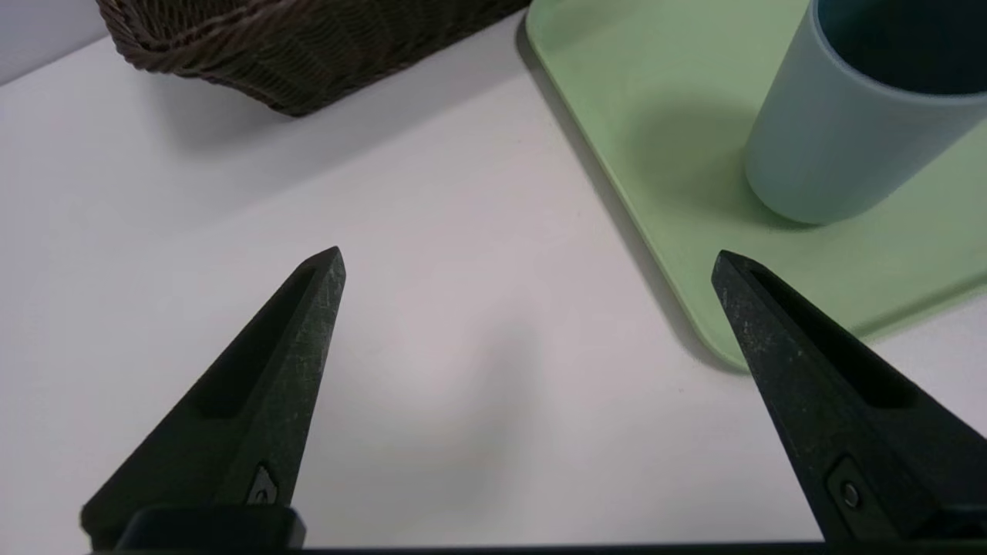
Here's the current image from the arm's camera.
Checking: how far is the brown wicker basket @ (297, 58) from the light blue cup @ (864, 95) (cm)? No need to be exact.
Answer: 26 cm
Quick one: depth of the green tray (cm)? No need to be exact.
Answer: 28 cm
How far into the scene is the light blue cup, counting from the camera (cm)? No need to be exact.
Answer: 16 cm
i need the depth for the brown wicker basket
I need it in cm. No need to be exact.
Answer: 27 cm
